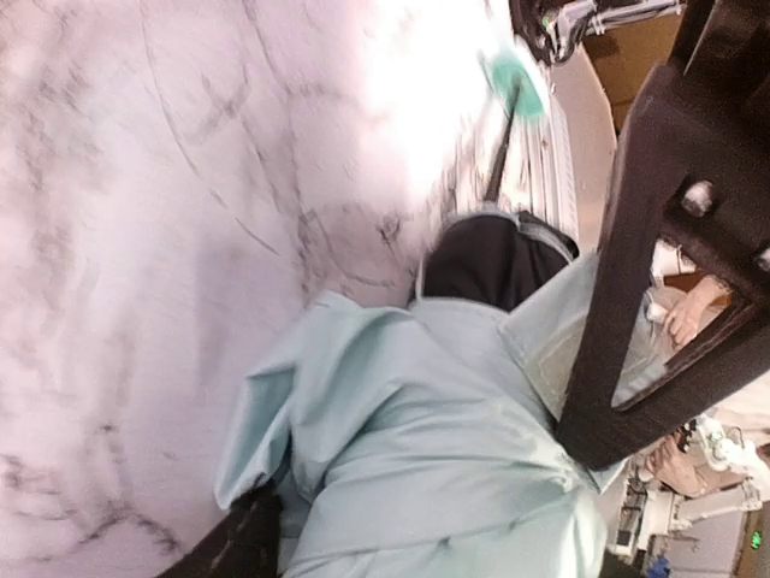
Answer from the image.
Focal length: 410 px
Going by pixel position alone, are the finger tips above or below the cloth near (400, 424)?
Below
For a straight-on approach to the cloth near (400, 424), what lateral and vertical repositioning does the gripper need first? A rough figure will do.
Right 0 cm, then up 3 cm
